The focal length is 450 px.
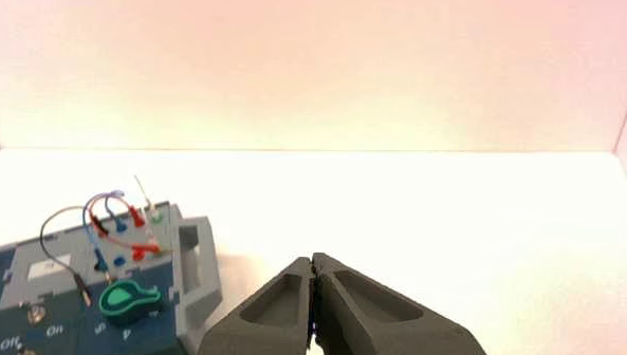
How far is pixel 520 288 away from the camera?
506 mm

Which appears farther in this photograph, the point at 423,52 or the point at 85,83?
the point at 85,83

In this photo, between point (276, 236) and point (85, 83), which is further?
point (85, 83)

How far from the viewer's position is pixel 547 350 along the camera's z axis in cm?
45.0

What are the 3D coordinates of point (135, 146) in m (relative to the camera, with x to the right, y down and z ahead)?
(-0.330, -0.058, 0.817)

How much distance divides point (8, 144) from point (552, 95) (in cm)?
97.8

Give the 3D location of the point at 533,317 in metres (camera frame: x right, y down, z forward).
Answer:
(0.229, 0.147, 0.478)

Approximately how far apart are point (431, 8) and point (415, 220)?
0.885 ft

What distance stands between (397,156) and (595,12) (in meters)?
0.305

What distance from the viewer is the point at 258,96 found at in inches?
27.67

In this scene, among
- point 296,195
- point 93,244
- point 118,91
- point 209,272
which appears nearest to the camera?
point 209,272

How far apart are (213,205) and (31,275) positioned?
0.259 m

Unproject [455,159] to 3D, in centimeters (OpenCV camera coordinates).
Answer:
(21.2, -2.7, 69.4)

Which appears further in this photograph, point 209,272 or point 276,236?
point 276,236

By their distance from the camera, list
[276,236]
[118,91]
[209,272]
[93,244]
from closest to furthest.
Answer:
[209,272], [93,244], [276,236], [118,91]

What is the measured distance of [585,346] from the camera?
44.9 centimetres

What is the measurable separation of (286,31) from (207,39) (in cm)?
12.0

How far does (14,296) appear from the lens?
47.2 centimetres

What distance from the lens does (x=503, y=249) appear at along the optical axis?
55.2cm

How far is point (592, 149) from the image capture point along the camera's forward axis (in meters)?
0.658

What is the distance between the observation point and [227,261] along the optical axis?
583 millimetres

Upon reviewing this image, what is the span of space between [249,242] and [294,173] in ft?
0.503

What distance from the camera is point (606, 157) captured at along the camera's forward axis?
65.3 centimetres
